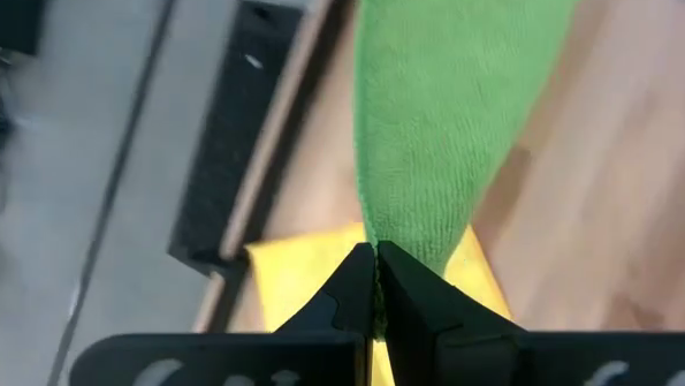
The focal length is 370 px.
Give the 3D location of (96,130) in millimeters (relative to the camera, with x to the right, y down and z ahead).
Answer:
(-1222, -308, 1820)

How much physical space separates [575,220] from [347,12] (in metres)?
0.297

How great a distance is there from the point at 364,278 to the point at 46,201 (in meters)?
2.477

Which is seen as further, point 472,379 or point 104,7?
point 104,7

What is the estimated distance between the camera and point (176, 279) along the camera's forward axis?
1586 mm

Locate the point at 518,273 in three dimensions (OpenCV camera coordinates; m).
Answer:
(0.153, 0.070, 0.323)

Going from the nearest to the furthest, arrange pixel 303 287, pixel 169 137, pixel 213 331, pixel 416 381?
pixel 416 381 → pixel 303 287 → pixel 213 331 → pixel 169 137

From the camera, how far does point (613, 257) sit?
0.974 ft

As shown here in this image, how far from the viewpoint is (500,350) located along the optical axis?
0.039 metres

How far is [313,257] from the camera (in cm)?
39.4

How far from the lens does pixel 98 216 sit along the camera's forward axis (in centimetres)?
179.8

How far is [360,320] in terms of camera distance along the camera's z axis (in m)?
0.062

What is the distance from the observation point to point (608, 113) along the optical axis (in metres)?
0.301

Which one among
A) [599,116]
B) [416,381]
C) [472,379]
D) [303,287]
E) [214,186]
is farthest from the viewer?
[214,186]

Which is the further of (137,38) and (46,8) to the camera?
(46,8)

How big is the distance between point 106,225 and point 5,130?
41.22 inches

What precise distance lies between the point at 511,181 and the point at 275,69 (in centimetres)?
53.7

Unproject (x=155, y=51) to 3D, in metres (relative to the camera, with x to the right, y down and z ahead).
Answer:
(-0.845, -0.642, 1.670)

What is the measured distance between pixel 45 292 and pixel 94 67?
1.217 m

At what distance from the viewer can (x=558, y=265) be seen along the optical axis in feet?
1.023

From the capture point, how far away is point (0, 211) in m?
2.151

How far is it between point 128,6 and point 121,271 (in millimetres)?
1257

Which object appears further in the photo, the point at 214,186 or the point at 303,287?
the point at 214,186
